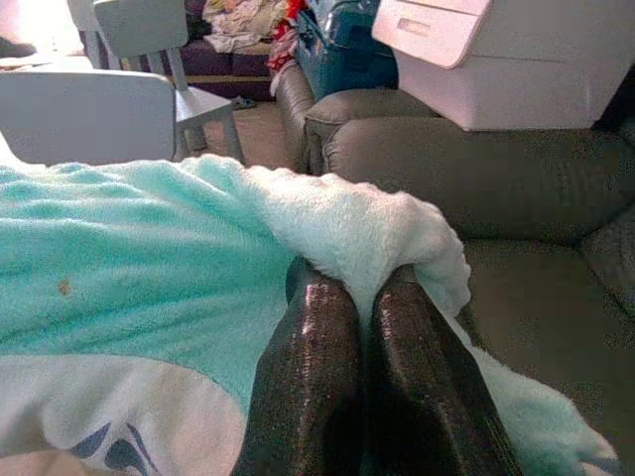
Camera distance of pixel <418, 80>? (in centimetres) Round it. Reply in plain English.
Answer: Looking through the camera, pixel <418, 80> is about 91 centimetres away.
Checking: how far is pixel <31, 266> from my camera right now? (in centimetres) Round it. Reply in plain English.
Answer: Pixel <31, 266> has a depth from the camera of 10 centimetres.
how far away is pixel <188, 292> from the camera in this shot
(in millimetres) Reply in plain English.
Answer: The camera sees pixel <188, 292> at a depth of 107 millimetres.
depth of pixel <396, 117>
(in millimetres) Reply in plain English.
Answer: Seen from the camera, pixel <396, 117> lies at a depth of 821 millimetres.
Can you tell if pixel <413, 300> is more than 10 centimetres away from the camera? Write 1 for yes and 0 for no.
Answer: 0
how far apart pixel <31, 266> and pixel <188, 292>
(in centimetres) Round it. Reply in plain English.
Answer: The vector from pixel <31, 266> to pixel <188, 292> has a length of 4 centimetres.
